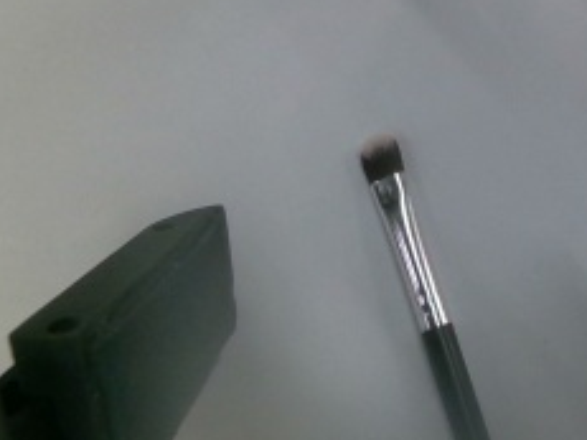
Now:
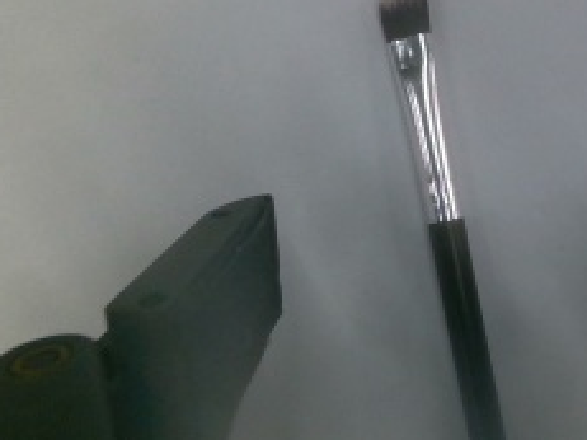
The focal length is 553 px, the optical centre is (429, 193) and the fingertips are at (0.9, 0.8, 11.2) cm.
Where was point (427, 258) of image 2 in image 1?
[421, 358]
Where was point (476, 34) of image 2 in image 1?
[442, 168]
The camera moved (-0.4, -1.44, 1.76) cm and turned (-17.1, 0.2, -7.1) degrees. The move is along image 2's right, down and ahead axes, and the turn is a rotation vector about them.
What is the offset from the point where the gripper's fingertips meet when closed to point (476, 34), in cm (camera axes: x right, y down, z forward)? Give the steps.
In image 1: (442, 168)
Lens distortion: small
With the camera's turn undone = (442, 168) rotated by (17.1, -0.2, 7.1) degrees = (455, -3)
Disparity in y = -3 - 34 = -37 px
Pixels from centre = -3 - 193 = -196 px
Depth = (focal length × move down - pixels from centre × move ahead) / disparity = (553 × (-1.44) - (-196) × 1.76) / (-37) = (-796.32 - (-344.96)) / (-37) = -451.36 / (-37) = 12.2 cm
Right of the camera = (x - centre x) × depth / focal length = (476 - 429) × 12.2 / 553 = 1.0 cm
Down from the camera = (y - centre y) × depth / focal length = (34 - 193) × 12.2 / 553 = -3.5 cm
From the fingertips = (right, down, depth) - fingertips = (1.0, -3.5, 12.2) - (0.9, 0.8, 11.2) = (0.1, -4.3, 1.0) cm
Is that point where the fingertips would close? no
